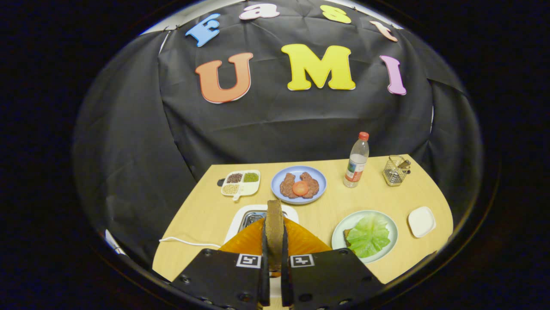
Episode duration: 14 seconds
The greens at [368, 235] or the pale wooden worktop at [206, 215], which one's closer?
Answer:
The closer one is the greens.
So how far is pixel [335, 204] from the point at [300, 188] (inches)? Round it.
Answer:
roughly 6 inches
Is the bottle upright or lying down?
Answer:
The bottle is standing upright.
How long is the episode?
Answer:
The episode lasts 14 seconds.
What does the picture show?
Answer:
A fisheye view shows a gripper in front of a light wooden table with plates of food, a bottle and small containers, with colourful letters on a black cloth behind.
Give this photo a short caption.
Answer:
A gripper reaches over a table of food beneath colourful letters on a black backdrop.
Depth comparison between pixel [347, 147] and the point at [300, 188]: which is farther?
Answer:
Farther: pixel [347, 147]
